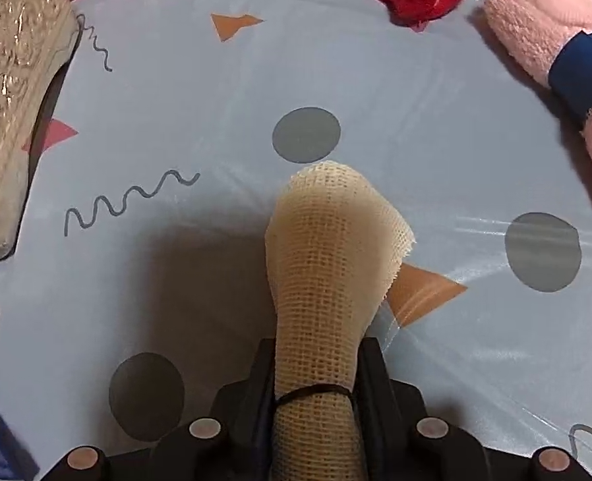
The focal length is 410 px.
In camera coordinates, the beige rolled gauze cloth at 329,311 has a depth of 8.9 centimeters.
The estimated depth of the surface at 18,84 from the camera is 15.3 centimeters.
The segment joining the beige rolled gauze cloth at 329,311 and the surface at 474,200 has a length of 7.7 centimeters.
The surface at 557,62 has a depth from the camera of 12.4 centimeters.
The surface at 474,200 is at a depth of 13.2 centimeters.
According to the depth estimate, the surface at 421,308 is 12.2 centimeters from the camera.
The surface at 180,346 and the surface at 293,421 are 6.5 centimeters apart.
